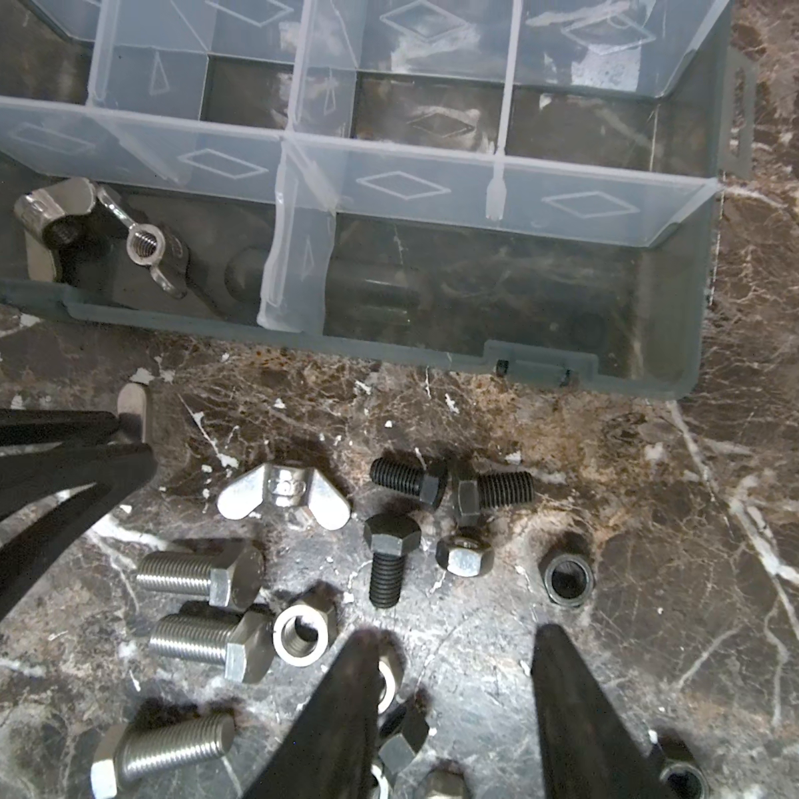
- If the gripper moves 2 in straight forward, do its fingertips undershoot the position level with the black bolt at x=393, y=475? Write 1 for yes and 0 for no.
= 1
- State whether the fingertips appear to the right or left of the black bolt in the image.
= right
